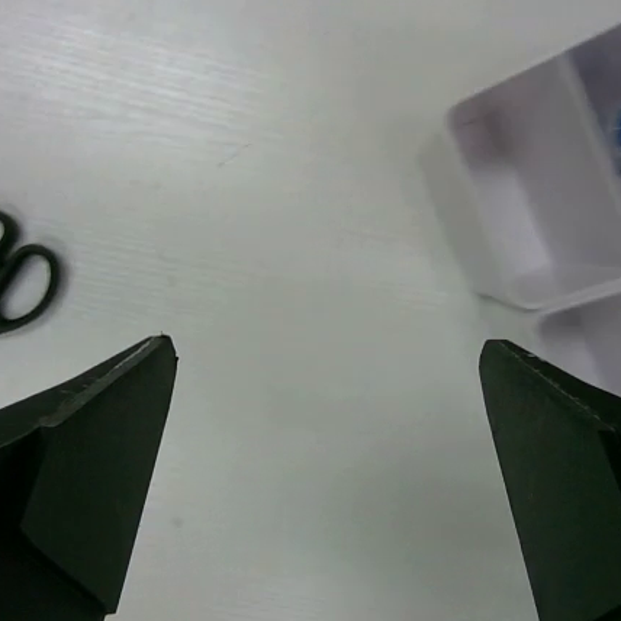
Q: Which border of the frame, right or left, lies nearest the white organizer tray at (550, 229)?
A: Right
Q: Sorting detections by x ascending, would the white organizer tray at (550, 229) come after or before an object sitting exactly at the image centre?
A: After
